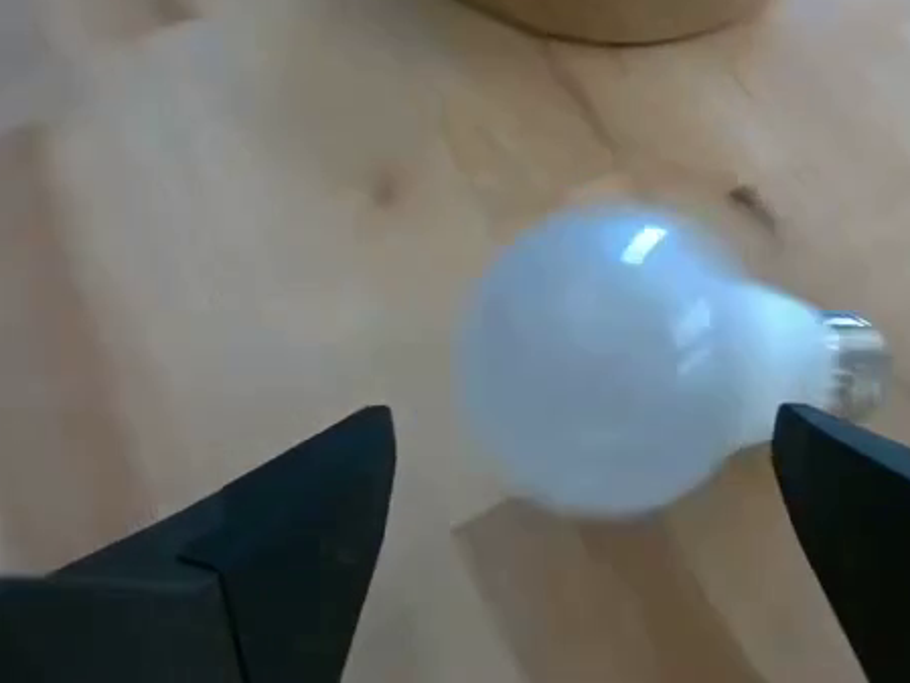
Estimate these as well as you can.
Prompt: Where along the depth axis is the lightbulb at (627, 392), counting from the camera, in centimeters? Leave out the unit.
Response: 12.7

Prompt: Looking at the image, how far left or right of the fingertips is the lightbulb at (627, 392), in centimeters? Leave out the unit. Positive means right.
Response: 0.9

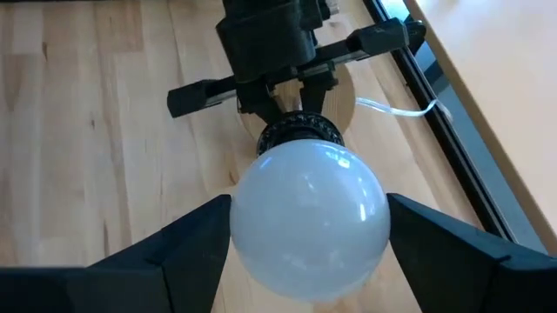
Prompt: Where along the depth axis is the white lightbulb at (310, 221), counting from the camera, in centimeters? Leave out the unit.
Response: 9.1

Prompt: Looking at the image, how far left or right of the fingertips is the white lightbulb at (310, 221), in centimeters? Leave out the unit. Count right as positive.
Response: -0.2

